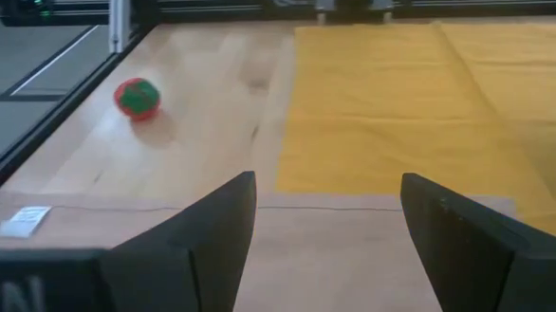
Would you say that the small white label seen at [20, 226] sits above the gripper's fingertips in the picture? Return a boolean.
False.
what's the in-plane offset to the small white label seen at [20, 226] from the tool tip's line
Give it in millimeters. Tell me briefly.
Approximately 239 mm to the left and 98 mm down.
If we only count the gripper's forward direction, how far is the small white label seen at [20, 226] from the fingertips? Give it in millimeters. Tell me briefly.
The small white label seen at [20, 226]: 111 mm.
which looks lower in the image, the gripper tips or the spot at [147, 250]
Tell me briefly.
The spot at [147, 250] is lower in the image.
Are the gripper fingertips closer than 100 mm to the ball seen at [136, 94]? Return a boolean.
false
